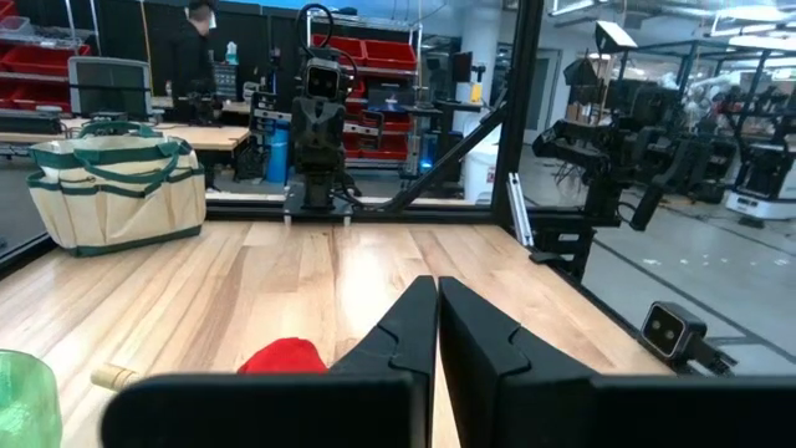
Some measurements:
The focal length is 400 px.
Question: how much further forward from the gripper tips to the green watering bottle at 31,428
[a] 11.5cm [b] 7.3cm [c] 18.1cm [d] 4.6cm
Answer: b

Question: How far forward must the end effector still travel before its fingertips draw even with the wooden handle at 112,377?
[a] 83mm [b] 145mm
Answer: b

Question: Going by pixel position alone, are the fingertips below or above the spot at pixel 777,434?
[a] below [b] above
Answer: b

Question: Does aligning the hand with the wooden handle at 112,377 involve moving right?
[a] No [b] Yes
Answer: a

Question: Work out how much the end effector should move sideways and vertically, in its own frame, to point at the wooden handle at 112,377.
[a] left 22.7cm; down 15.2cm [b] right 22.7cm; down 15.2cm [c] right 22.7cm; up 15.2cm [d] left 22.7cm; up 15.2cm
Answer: a

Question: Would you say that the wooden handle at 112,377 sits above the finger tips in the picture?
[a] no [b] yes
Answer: a

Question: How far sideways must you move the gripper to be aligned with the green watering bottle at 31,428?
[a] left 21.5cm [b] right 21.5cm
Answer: a

